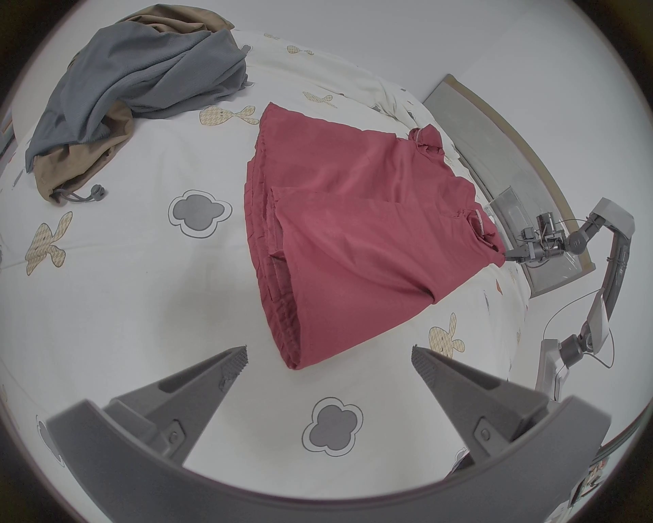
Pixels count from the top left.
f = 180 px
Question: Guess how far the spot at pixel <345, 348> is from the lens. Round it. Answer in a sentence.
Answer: From the lens, the spot at pixel <345, 348> is about 10 centimetres away.

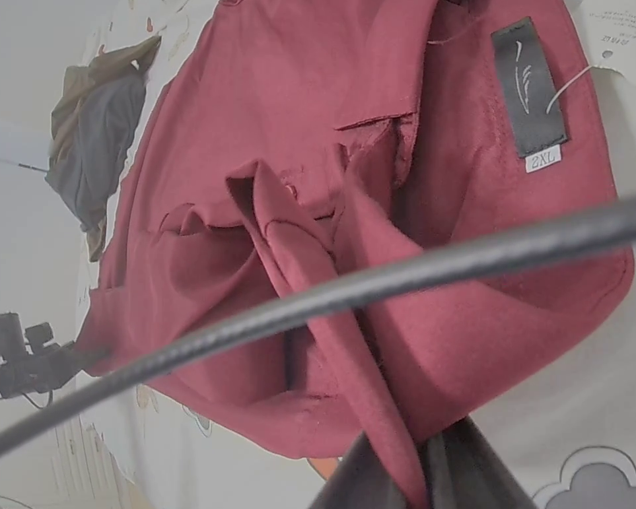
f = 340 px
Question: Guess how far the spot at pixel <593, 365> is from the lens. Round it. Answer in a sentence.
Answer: From the lens, the spot at pixel <593, 365> is about 8 centimetres away.

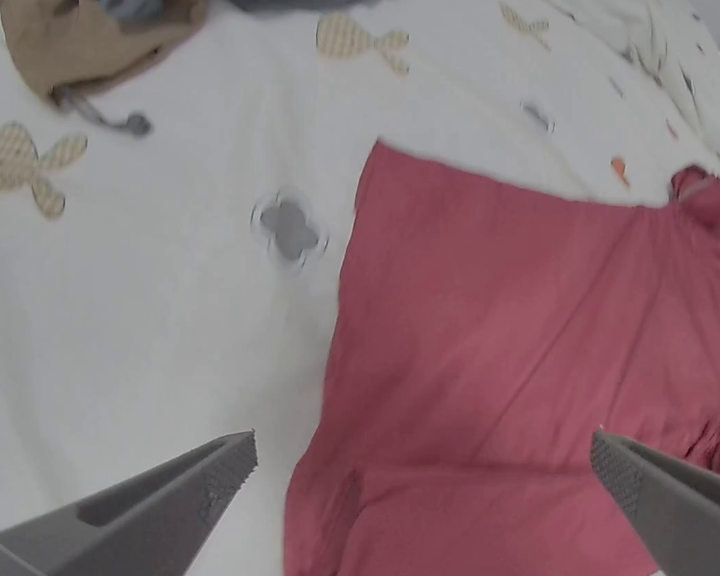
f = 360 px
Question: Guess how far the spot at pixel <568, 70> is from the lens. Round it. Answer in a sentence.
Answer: From the lens, the spot at pixel <568, 70> is about 35 centimetres away.

